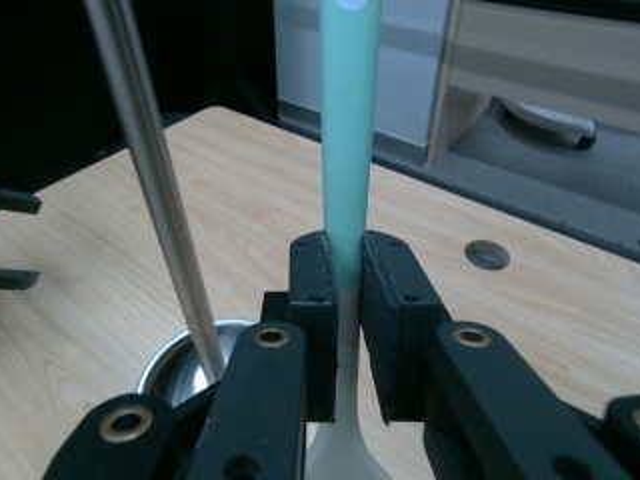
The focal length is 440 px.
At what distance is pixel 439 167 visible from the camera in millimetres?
1688

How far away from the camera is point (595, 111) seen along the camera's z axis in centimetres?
127.1

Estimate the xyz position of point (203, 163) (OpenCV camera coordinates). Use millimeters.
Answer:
(-177, -117, 653)

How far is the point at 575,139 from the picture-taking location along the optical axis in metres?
1.816

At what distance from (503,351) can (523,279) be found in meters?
0.444

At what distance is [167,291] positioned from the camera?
466mm

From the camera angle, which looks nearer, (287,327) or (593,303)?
(287,327)

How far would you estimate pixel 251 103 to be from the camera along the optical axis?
170.3cm

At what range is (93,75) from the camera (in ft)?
4.745

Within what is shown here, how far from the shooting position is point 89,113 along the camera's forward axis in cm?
148.6

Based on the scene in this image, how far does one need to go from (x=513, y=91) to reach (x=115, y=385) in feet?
4.587

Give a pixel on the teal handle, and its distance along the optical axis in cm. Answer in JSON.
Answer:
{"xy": [351, 129], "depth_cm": 8.5}

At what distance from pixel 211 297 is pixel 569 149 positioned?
1765mm

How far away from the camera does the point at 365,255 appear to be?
4.08 inches

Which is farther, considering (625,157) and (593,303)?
(625,157)

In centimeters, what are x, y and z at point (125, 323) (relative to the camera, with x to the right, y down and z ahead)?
(-19.8, 8.4, 43.4)

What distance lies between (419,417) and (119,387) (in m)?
0.370

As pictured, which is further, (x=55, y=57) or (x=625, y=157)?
(x=625, y=157)
